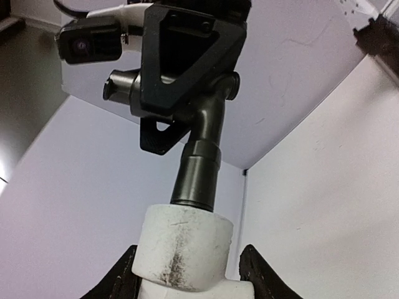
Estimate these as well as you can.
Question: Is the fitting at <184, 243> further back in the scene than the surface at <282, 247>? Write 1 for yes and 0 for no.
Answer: 0

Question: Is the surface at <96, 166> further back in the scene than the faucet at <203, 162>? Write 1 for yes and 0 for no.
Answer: 1

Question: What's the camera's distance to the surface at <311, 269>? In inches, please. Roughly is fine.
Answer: approximately 15 in

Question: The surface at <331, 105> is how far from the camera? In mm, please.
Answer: approximately 550 mm

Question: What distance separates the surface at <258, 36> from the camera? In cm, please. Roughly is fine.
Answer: approximately 54 cm

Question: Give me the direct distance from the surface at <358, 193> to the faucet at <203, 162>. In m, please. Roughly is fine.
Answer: approximately 0.45 m

